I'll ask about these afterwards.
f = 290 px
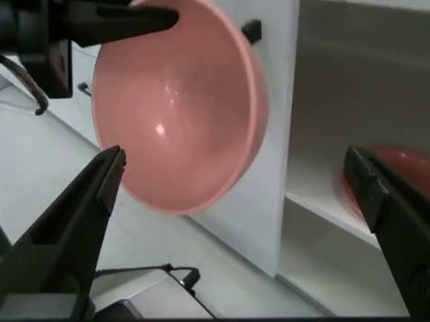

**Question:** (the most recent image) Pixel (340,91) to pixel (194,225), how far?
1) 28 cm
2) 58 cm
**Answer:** 2

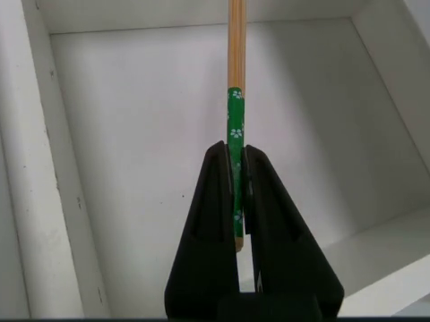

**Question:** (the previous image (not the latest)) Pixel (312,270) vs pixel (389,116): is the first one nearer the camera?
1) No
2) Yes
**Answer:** 1

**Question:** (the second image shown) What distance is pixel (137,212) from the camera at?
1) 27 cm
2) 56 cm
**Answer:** 1

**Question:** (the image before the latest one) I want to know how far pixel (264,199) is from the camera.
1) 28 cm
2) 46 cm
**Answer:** 2

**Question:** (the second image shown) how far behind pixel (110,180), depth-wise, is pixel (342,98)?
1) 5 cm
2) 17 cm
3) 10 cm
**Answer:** 3

